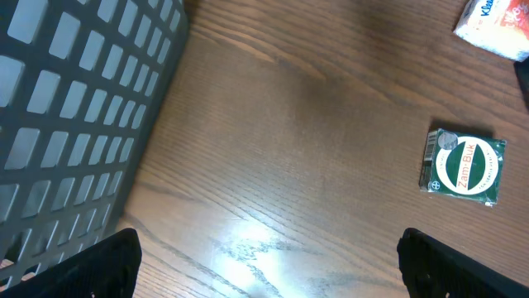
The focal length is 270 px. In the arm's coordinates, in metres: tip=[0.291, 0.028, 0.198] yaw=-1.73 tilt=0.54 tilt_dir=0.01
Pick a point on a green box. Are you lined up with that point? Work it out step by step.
Green box: pixel (464, 156)
Spot straight below the gripper: (284, 194)
Gap right in the image ≈ 0.175 m
Gap up in the image ≈ 0.040 m
Image right, in the arm's axes = (cos(yaw), sin(yaw)) = (cos(-1.73), sin(-1.73)) = (-0.159, -0.987)
Image up, in the arm's axes = (-sin(yaw), cos(yaw)) = (0.987, -0.159)
Move = gap right × image right + gap up × image up = 0.175 × (-0.159, -0.987) + 0.040 × (0.987, -0.159) = (0.012, -0.179) m
Target = tip + move = (0.291, 0.028) + (0.012, -0.179) = (0.303, -0.151) m
Distance to move = √(0.012² + (-0.179)²) = 0.179 m
Lined up (within 0.02 m)? 0.179 ≥ 0.02, so no
